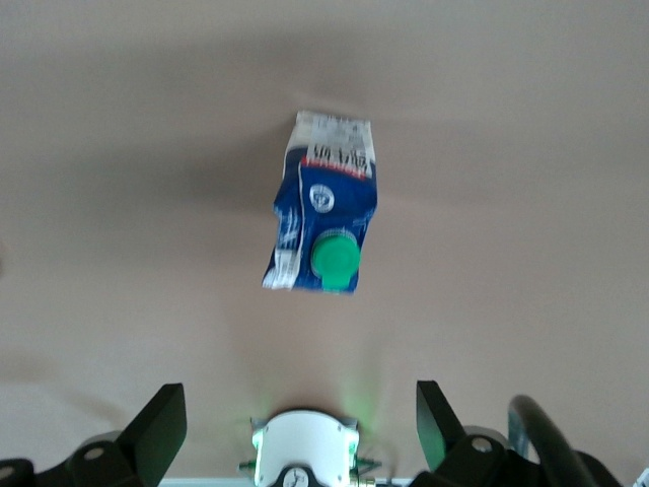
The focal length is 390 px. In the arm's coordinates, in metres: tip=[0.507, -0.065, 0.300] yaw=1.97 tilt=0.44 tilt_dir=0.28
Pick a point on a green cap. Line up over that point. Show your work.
Green cap: pixel (337, 253)
Where the gripper would land: (316, 254)
Gap right in the picture ≈ 0.012 m
Gap up in the picture ≈ 0.000 m
Picture right, in the arm's axes = (cos(yaw), sin(yaw)) = (cos(1.97), sin(1.97)) = (-0.389, 0.921)
Picture up, in the arm's axes = (-sin(yaw), cos(yaw)) = (-0.921, -0.389)
Move = gap right × picture right + gap up × picture up = 0.012 × (-0.389, 0.921) + 0.000 × (-0.921, -0.389) = (-0.005, 0.011) m
Target = tip + move = (0.507, -0.065) + (-0.005, 0.011) = (0.502, -0.054) m
Distance to move = √((-0.005)² + 0.011²) = 0.012 m
Lined up already (within 0.02 m)? 0.012 < 0.02, so yes
